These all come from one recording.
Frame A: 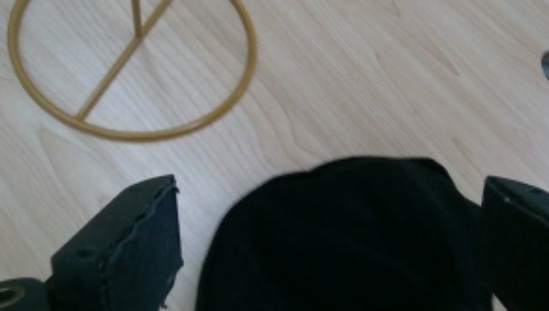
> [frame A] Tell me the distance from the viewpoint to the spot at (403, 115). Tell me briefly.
Depth: 12.2 inches.
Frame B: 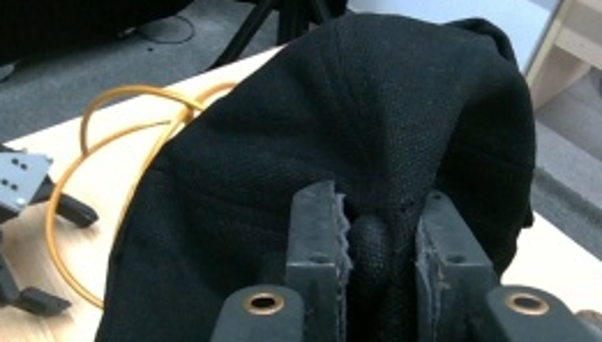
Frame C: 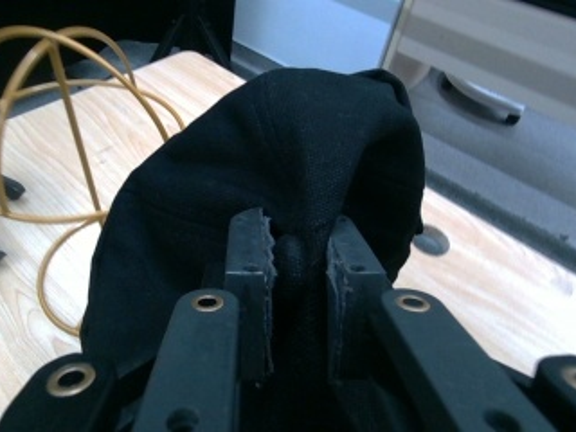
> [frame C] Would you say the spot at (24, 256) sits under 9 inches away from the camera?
no
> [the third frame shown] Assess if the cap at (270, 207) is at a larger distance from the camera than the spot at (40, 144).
no
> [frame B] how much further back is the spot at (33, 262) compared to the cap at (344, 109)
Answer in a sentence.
Depth difference is 13.4 inches.
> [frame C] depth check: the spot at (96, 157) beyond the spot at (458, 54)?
no
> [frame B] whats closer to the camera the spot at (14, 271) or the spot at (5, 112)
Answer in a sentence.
I'd say the spot at (14, 271).
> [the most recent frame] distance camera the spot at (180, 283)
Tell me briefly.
Approximately 5.8 inches.
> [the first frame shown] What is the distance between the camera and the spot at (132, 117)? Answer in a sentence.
It's 10.3 inches away.
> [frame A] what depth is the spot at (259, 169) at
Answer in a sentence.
The depth is 10.5 inches.
